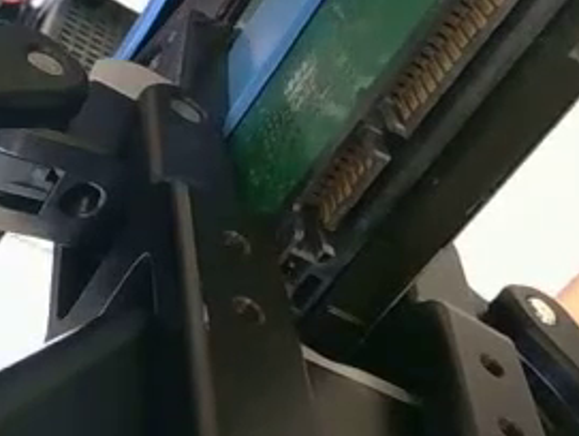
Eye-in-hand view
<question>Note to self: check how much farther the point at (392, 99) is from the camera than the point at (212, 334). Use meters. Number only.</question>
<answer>0.025</answer>
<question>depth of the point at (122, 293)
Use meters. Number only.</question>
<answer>0.098</answer>
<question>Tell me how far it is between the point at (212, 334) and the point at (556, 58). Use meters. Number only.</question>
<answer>0.050</answer>
